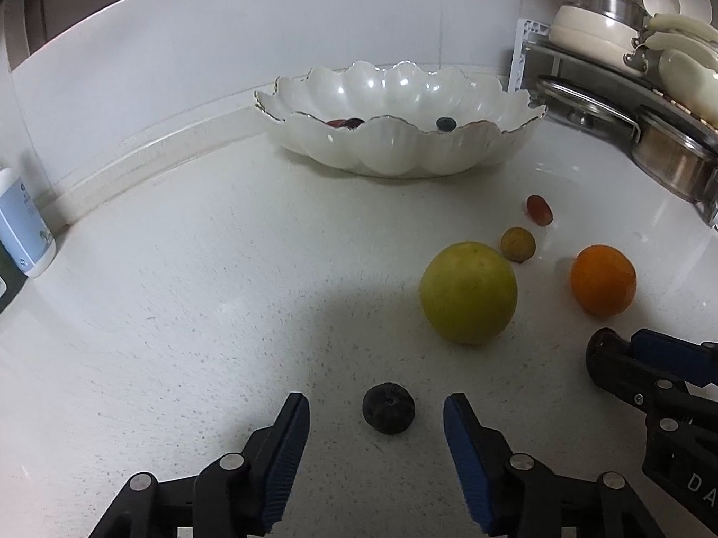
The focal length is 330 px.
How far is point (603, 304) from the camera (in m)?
0.157
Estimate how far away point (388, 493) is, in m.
0.120
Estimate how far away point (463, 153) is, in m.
0.207
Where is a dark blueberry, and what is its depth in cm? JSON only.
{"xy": [388, 409], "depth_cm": 13.0}
